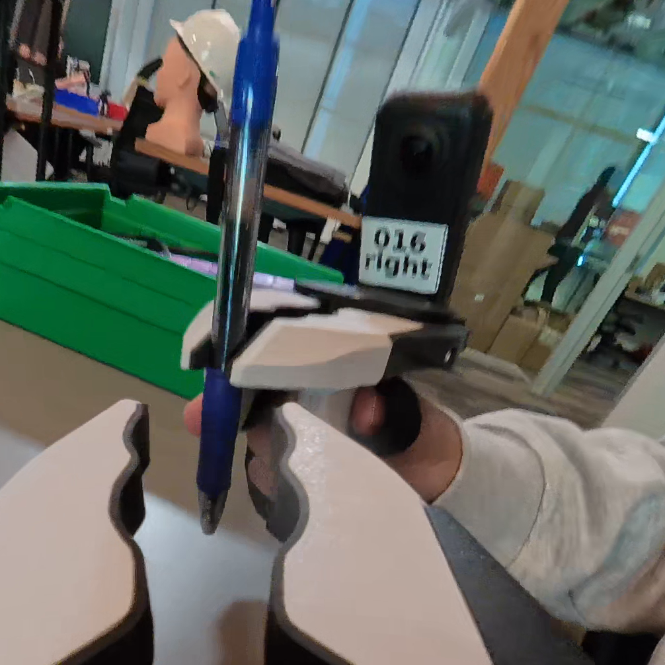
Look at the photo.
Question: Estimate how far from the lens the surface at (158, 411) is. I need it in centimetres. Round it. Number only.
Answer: 38

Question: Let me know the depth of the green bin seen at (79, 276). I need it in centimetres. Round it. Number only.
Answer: 39

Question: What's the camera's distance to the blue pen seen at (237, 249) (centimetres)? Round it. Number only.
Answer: 14

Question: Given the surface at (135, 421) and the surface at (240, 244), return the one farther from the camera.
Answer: surface at (240, 244)

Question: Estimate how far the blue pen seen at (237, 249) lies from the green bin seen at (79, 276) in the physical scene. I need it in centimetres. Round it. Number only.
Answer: 31

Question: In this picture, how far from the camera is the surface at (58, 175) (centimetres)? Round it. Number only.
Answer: 366

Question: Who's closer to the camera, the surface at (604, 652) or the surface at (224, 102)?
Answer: surface at (604, 652)

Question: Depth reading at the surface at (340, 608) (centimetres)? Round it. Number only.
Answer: 7

